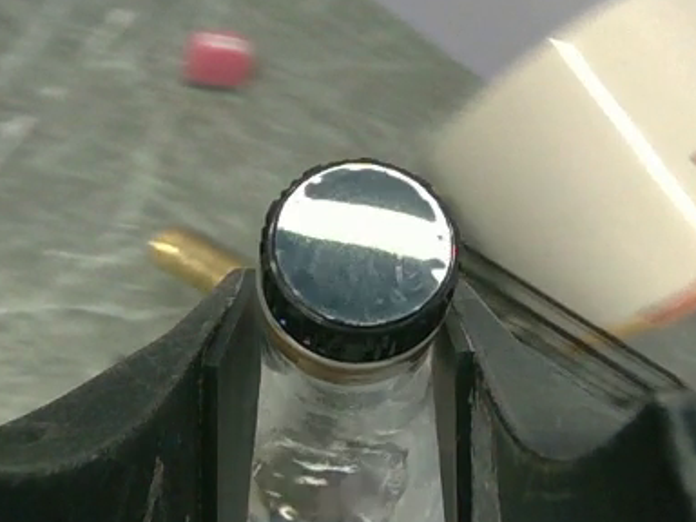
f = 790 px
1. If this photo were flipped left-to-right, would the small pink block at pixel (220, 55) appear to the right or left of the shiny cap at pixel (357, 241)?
Right
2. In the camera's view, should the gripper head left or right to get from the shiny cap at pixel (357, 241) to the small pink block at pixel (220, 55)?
Left
